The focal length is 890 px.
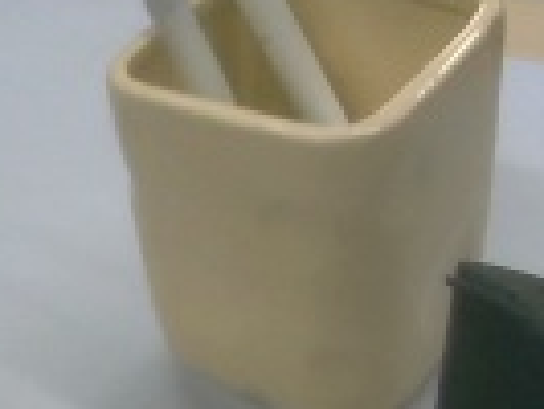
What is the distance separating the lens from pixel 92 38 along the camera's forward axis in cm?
49.4

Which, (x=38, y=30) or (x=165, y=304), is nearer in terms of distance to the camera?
(x=165, y=304)

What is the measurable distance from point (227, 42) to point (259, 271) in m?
0.079

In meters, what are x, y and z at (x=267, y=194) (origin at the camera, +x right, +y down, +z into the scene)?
(-0.002, -0.002, 0.218)

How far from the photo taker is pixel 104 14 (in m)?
0.517

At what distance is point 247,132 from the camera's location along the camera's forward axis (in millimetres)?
211

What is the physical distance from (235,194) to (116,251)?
13.6 cm

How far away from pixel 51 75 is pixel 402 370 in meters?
0.283

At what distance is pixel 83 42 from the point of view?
19.40 inches

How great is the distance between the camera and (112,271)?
34.0 cm

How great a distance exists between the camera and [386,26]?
0.270m

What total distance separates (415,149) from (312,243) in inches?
1.24

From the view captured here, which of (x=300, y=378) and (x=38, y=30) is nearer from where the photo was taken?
(x=300, y=378)

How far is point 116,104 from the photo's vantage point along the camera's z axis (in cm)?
23.2

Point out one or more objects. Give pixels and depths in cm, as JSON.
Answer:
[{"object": "cup", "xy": [308, 182], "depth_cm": 21.0}]

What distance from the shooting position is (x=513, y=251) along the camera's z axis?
1.101 ft

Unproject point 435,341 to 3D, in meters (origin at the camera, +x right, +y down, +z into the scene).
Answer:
(0.046, 0.040, 0.273)
